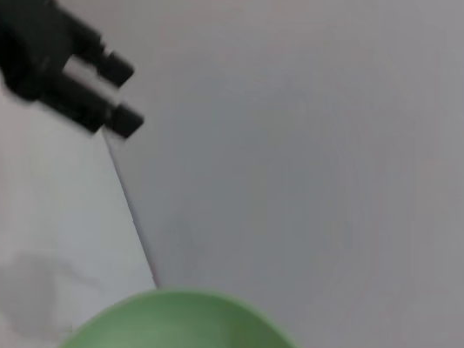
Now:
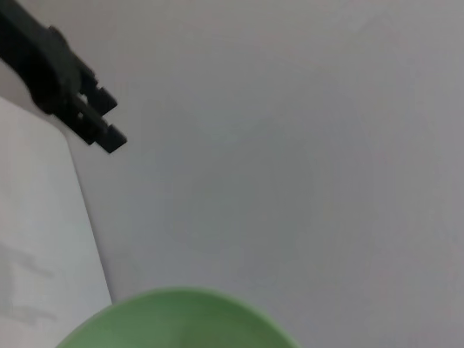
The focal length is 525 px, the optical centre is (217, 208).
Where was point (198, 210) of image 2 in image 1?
[232, 186]
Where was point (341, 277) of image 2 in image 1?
[403, 261]
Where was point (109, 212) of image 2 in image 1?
[142, 193]
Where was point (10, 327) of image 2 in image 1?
out of view
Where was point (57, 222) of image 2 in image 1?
[87, 213]
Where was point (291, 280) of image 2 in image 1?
[344, 266]
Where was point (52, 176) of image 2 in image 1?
[77, 160]
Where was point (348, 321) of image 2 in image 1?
[416, 314]
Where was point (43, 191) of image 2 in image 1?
[68, 181]
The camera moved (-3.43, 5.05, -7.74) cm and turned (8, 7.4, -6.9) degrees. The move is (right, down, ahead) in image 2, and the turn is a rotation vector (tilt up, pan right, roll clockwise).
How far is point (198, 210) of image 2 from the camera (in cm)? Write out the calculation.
In image 1: (232, 186)
Lens distortion: small
With the camera's turn undone = (232, 186) rotated by (-8, -7.4, 6.9) degrees = (162, 257)
Shift in y = 257 − 210 = 47 px
Pixels from centre = 257 − 208 = 49 px
Depth = (focal length × move down − pixels from centre × move ahead) / shift = (525 × 5.05 − 49 × (-7.74)) / 47 = (2651.25 − (-379.26)) / 47 = 3030.51 / 47 = 64.5 cm
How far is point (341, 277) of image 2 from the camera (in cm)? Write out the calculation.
In image 1: (403, 261)
Lens distortion: small
With the camera's turn undone = (403, 261) rotated by (-8, -7.4, 6.9) degrees = (322, 351)
Shift in y = 351 − 277 = 74 px
Pixels from centre = 351 − 208 = 143 px
Depth = (focal length × move down − pixels from centre × move ahead) / shift = (525 × 5.05 − 143 × (-7.74)) / 74 = (2651.25 − (-1106.82)) / 74 = 3758.07 / 74 = 50.8 cm
